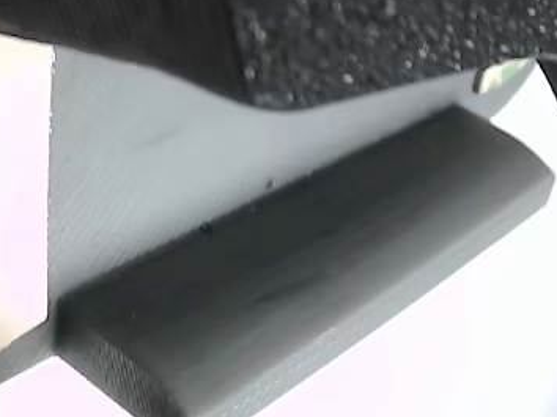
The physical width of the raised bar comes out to 2.3 cm.
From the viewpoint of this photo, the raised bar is 13.1 cm away.
